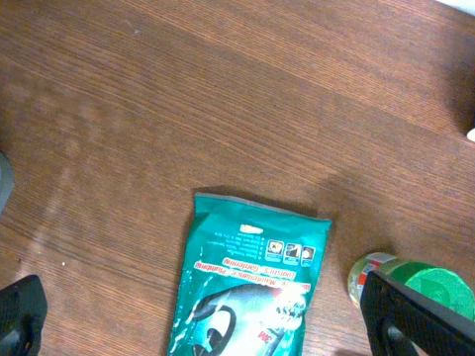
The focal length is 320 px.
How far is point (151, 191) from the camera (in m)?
0.336
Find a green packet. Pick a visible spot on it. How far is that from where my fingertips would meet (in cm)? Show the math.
Where the fingertips would meet: at (202, 292), depth ≈ 9.5 cm
Green packet: at (256, 243), depth ≈ 31.2 cm
Forward = object depth - fingertip depth = 31.2 - 9.5 = 21.7 cm
Right of the fingertips ≈ 5.0 cm
Down from the fingertips ≈ 3.0 cm
Straight-line distance = √(forward² + right² + down²) = √(21.7² + 5.0² + 3.0²) = 22.5 cm
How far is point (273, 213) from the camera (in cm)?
32.3
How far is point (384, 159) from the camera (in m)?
0.351
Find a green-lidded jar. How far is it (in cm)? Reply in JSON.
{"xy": [427, 278], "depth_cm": 25.6}
